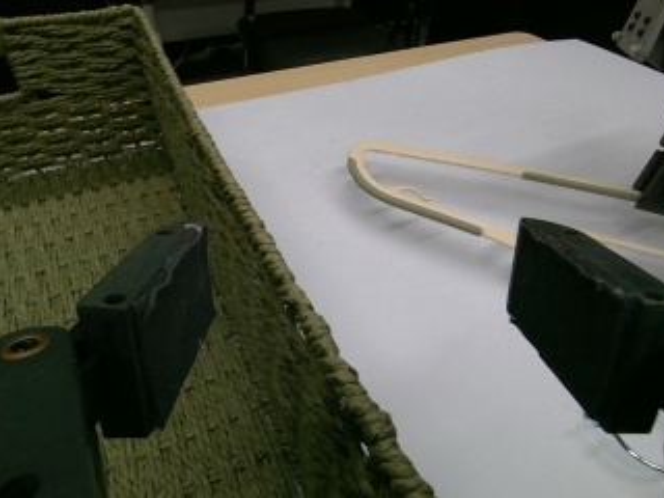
Where along the depth axis is the point at (36, 241), counting from the camera (inches)? 12.1
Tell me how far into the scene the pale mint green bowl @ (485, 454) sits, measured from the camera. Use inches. No pale mint green bowl in this image.
distance camera the point at (146, 469)
Use inches. 8.1
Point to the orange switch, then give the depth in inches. Not found.
Does this frame include the woven green basket? Yes.
Is there a white sheet in view? Yes.
